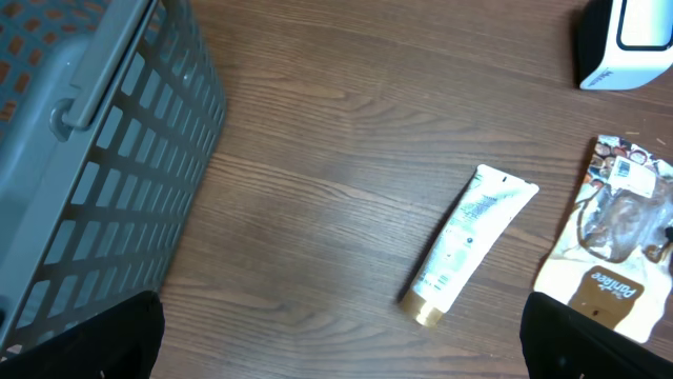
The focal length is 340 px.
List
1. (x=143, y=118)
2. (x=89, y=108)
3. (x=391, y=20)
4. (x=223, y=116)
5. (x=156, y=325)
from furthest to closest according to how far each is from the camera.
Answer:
1. (x=391, y=20)
2. (x=223, y=116)
3. (x=143, y=118)
4. (x=89, y=108)
5. (x=156, y=325)

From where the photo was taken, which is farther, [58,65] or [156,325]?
[58,65]

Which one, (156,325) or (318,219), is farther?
(318,219)

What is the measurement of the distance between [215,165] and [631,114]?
57.1 centimetres

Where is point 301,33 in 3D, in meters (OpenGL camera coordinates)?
(-0.051, 0.219, -0.473)

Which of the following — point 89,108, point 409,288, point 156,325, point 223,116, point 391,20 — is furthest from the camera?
point 391,20

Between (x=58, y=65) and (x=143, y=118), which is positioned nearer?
(x=143, y=118)

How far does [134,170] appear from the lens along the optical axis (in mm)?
258

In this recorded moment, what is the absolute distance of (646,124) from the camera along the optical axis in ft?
1.525

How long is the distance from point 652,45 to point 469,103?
0.707 feet

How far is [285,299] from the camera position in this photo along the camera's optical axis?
1.389 ft

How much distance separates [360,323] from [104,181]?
317mm

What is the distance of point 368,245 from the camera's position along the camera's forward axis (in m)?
0.434

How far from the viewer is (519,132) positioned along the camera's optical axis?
460mm

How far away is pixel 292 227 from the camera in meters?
0.435

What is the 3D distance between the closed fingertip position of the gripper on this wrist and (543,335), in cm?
5.1

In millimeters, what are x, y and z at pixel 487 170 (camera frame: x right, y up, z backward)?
(189, 26, -431)

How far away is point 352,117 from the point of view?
45.7 centimetres

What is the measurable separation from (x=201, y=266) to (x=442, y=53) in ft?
1.409

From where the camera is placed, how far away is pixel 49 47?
1.406 feet

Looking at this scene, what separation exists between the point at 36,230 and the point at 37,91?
0.377 metres

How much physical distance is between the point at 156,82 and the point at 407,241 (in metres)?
0.323

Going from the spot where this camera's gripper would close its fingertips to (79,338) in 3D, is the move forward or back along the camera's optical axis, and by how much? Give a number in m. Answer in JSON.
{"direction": "back", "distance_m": 0.029}

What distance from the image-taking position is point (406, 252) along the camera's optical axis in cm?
43.4

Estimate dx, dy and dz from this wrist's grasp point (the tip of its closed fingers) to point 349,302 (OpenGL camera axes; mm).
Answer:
(15, -105, -329)

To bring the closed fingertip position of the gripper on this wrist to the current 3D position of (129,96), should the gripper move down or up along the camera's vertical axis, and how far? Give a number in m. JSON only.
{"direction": "up", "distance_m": 0.095}

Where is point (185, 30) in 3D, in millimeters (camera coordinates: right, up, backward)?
(-119, 125, -264)
